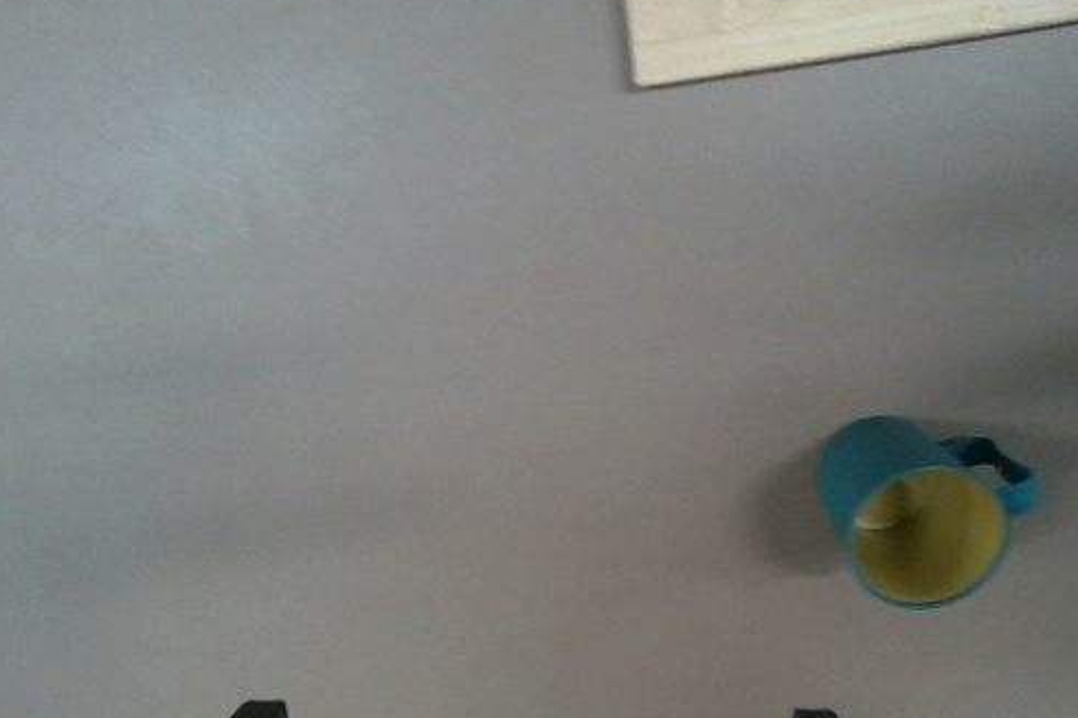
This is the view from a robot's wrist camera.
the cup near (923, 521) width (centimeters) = 11.4
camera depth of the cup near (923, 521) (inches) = 19.8
